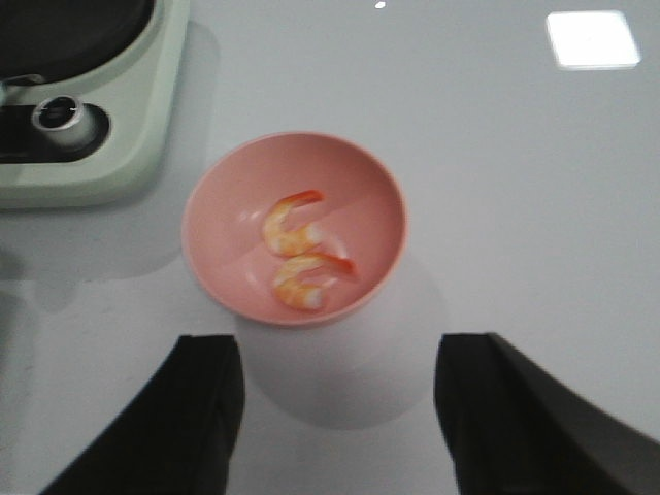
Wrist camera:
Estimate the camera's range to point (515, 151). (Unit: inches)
15.1 inches
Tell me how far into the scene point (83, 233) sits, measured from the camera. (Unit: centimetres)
37.5 centimetres
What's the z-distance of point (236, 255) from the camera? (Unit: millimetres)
338 millimetres
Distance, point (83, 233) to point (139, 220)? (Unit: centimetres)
4.2 centimetres
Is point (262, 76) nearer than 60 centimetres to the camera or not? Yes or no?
yes
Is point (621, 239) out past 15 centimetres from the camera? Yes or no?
yes
